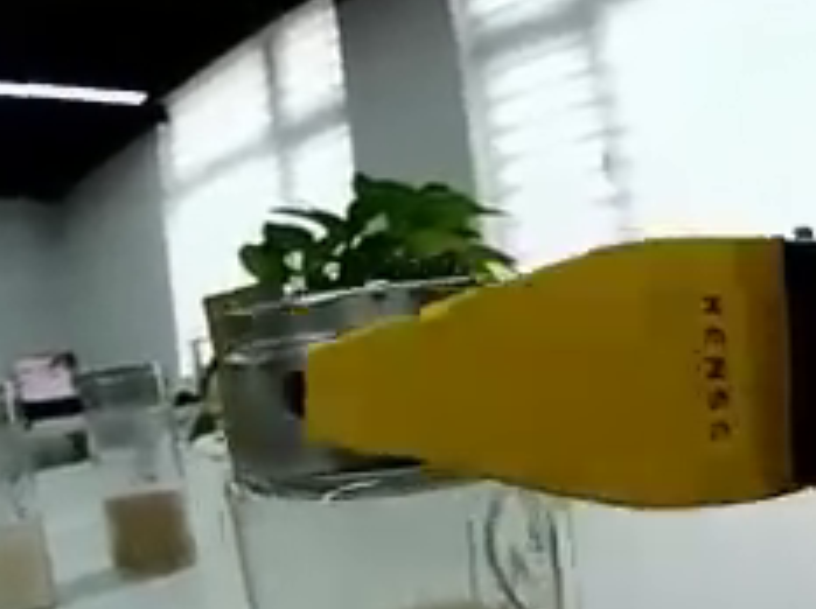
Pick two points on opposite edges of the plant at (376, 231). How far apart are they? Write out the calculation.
True size ≈ 32.1 cm
Opposite edges: (252, 242), (479, 222)
Apparent size = √((479 − 252)² + (242 − 222)²) = 228 px
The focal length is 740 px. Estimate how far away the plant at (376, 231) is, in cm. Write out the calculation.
Depth = focal length × true size ÷ apparent size = 740 × 32.1 ÷ 228 = 104.2 cm
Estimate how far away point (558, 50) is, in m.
2.48
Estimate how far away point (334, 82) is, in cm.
319.5
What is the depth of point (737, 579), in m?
0.27
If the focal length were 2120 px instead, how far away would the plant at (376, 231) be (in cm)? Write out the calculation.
Depth = focal length × true size ÷ apparent size = 2120 × 32.1 ÷ 228 = 298.5 cm
